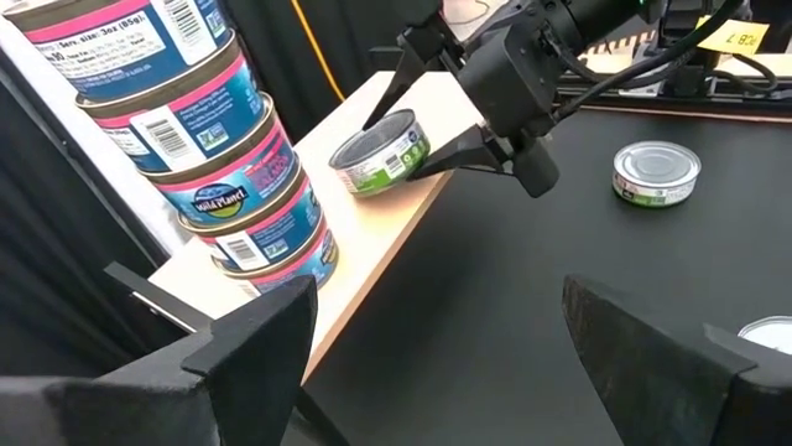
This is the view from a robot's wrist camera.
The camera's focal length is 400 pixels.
Give a pixel on a single green tin, and its distance along the optical axis in cm.
Answer: <380, 154>, 31.3 cm
